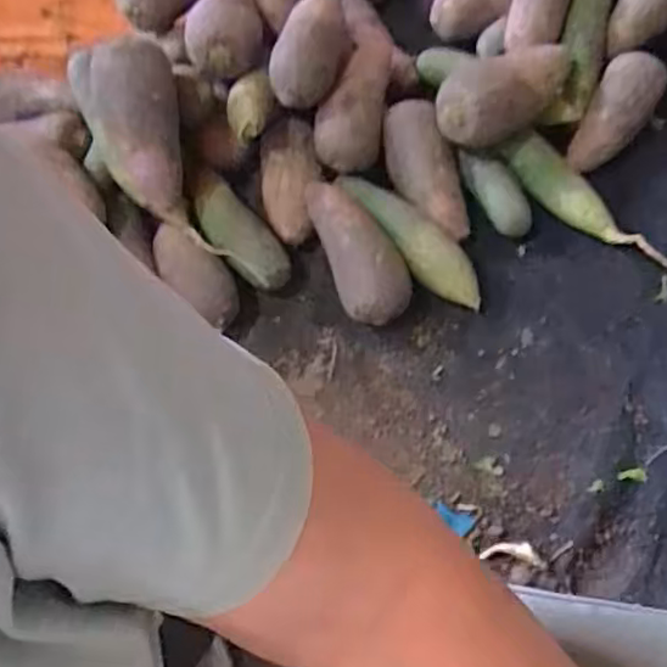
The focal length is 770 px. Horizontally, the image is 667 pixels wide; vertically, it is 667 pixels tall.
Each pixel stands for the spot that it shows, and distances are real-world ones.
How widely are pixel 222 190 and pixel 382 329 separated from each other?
0.234 metres

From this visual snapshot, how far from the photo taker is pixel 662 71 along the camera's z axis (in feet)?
2.702

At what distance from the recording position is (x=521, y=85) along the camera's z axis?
2.434ft

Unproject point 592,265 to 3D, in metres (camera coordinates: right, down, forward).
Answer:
(0.280, -0.073, 0.807)

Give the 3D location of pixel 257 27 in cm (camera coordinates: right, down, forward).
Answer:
(-7.7, -31.8, 80.7)

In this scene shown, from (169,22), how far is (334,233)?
0.297m

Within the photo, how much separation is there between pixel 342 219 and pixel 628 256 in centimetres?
30.9

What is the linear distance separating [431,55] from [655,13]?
259 mm

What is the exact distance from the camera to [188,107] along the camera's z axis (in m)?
0.888

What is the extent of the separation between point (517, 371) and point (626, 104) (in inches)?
12.98

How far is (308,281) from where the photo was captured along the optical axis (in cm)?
84.1

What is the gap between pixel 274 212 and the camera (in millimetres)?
843

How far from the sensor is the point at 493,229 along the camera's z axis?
2.697 feet

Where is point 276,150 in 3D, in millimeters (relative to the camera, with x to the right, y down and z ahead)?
(-58, -197, 835)

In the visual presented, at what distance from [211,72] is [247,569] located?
26.25 inches

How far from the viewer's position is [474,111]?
2.551ft

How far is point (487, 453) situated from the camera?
760 mm

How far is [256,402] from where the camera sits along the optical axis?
22.4 cm
